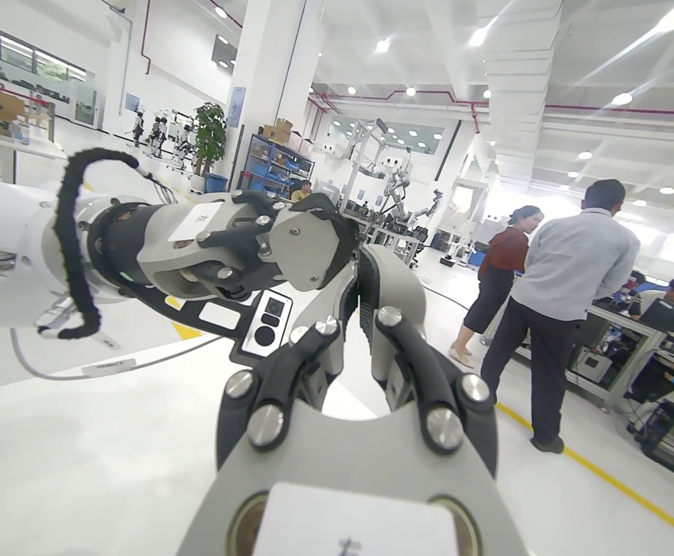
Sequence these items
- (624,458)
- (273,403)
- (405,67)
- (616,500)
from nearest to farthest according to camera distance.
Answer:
(273,403) → (616,500) → (624,458) → (405,67)

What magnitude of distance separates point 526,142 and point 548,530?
6203 mm

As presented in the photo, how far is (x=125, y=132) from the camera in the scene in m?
5.27

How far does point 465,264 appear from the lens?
6788mm

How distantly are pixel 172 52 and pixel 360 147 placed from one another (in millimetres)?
5230

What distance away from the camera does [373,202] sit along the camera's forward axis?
473.6 cm

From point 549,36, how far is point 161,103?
754.6 centimetres

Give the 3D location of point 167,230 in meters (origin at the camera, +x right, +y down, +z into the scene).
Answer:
(-0.115, -0.018, 0.142)

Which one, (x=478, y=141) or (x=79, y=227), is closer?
(x=79, y=227)

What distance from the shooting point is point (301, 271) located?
0.15 m

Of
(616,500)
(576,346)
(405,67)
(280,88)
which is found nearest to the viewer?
(616,500)

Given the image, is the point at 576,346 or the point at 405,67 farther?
the point at 405,67

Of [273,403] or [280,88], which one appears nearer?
[273,403]

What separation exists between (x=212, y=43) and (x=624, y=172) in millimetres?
9902

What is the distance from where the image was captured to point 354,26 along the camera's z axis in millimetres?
5131

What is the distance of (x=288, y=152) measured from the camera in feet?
16.07

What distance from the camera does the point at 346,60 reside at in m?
5.89

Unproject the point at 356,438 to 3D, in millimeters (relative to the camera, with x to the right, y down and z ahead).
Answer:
(0, 42, 55)

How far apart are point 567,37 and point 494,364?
5036 millimetres

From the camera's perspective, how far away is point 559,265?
4.481ft

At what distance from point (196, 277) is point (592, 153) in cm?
762.6

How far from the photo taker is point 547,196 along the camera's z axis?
6252 mm

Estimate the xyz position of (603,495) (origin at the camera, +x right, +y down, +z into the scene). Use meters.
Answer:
(1.487, 1.418, 1.390)
